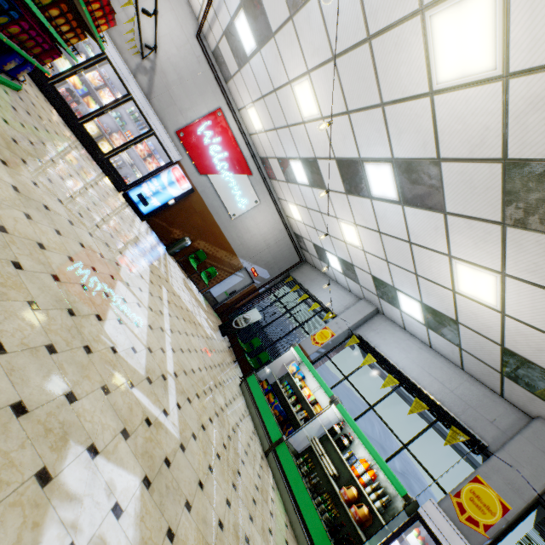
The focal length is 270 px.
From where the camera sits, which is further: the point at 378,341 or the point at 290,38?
the point at 378,341

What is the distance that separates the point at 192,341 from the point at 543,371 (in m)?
6.57

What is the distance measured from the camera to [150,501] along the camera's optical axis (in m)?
2.26

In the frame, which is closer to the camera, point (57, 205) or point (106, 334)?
point (106, 334)

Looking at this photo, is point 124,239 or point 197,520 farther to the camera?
point 124,239

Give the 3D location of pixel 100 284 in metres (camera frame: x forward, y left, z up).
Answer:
(3.75, 2.37, -0.17)

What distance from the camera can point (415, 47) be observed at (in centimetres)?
338

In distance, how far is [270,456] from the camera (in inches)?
237

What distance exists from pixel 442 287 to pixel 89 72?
35.9ft

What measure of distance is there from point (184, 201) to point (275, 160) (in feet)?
12.3

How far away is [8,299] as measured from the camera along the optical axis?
2.16 metres

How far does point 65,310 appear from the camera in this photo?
2.74 meters

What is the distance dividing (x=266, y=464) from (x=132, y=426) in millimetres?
4305

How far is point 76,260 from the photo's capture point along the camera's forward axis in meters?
3.55

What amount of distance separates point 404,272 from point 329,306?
4.25m

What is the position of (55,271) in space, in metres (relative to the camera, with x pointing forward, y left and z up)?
(2.98, 2.37, 0.01)

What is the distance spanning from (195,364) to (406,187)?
5204mm

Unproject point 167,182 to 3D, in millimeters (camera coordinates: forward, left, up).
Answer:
(9133, 3525, 3011)

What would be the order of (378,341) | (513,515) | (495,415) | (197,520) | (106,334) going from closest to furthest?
(197,520) → (106,334) → (513,515) → (495,415) → (378,341)

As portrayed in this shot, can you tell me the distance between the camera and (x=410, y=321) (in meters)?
7.55

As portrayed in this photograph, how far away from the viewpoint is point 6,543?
129 cm

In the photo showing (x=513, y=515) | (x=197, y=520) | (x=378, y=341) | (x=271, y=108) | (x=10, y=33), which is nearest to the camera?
(x=197, y=520)

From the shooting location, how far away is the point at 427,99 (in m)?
3.62
